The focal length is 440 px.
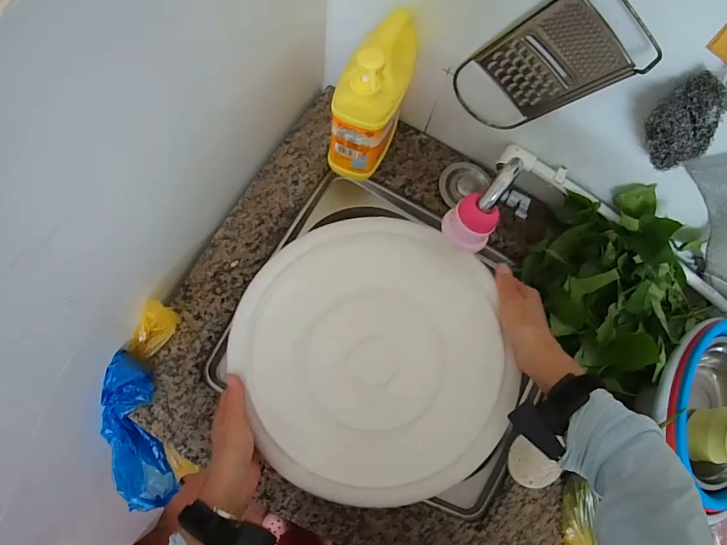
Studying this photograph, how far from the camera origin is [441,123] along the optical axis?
2.011 feet

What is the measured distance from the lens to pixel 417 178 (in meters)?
0.628

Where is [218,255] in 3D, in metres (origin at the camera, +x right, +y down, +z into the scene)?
(-0.192, -0.022, 0.566)

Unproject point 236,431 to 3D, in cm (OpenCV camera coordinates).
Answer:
(-13.0, 16.2, 41.9)

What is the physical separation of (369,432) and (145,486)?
1.207 feet

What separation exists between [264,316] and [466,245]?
8.91 inches

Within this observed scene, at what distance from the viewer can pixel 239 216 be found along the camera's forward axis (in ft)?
1.908

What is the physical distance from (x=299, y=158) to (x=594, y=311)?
17.95 inches

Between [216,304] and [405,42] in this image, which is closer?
[405,42]

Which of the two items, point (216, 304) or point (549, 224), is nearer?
point (216, 304)

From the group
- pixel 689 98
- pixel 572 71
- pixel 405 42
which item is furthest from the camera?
pixel 405 42

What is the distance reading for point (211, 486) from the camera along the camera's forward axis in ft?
1.240

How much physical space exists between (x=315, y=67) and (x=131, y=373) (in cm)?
48.5

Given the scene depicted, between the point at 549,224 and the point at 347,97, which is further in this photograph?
the point at 549,224

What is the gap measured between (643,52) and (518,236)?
0.342 meters

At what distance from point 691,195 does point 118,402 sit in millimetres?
780

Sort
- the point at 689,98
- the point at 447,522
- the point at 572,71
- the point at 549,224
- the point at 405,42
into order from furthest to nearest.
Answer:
the point at 549,224 → the point at 447,522 → the point at 405,42 → the point at 572,71 → the point at 689,98

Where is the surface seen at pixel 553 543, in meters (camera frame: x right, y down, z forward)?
(0.267, 0.390, 0.504)

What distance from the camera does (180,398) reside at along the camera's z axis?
1.676 ft

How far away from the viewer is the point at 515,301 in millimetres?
454

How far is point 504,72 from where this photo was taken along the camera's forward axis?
0.466 m

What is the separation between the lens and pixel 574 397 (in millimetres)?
374

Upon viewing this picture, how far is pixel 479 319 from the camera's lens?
0.463 m
